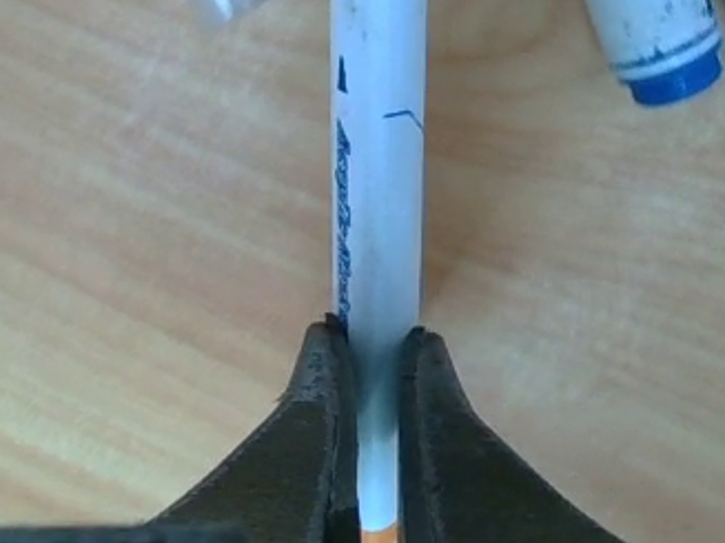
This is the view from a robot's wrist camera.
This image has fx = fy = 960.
does the point at (595, 45) sit closer to the lens than the point at (666, 424) does
Yes

The point at (258, 373) — depth?
Its depth is about 17.0 centimeters.

So how far is the point at (632, 129) from the point at (666, 424)?
About 5.5 centimeters, straight-line.

how far apart the point at (628, 278) and the point at (120, 477)
It's about 10.1 centimeters.

What depth does the camera see the point at (628, 278) at?
I'd say 15.6 centimeters.

Measure the straight-line distance from the point at (595, 45) to the point at (143, 422).
My estimate is 10.3 centimeters.

Does the point at (632, 129) appear deeper in the image than the point at (143, 422)?
No

From this vantage point, how far off is the point at (120, 477)?
About 18.3 centimeters from the camera.

